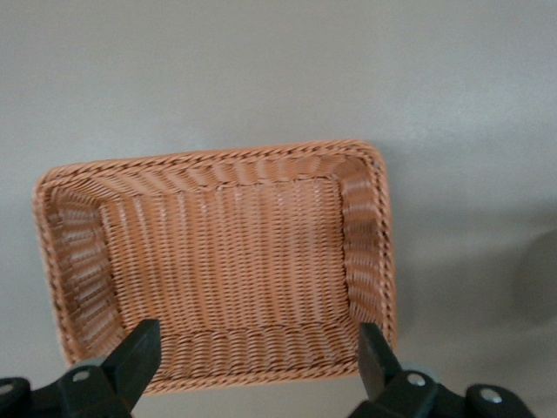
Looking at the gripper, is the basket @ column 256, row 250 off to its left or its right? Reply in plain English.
In this image, the basket @ column 256, row 250 sits on the gripper's left.
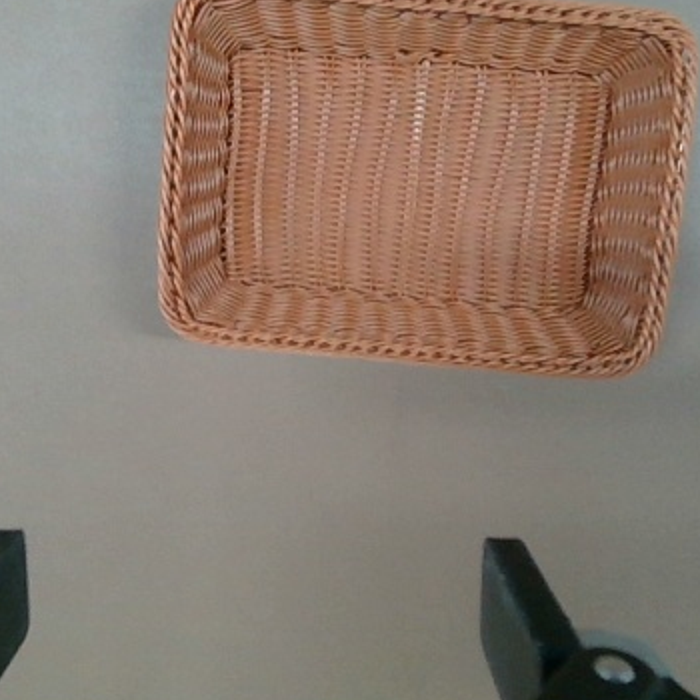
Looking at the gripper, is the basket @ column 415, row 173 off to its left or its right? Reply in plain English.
In this image, the basket @ column 415, row 173 sits on the gripper's right.
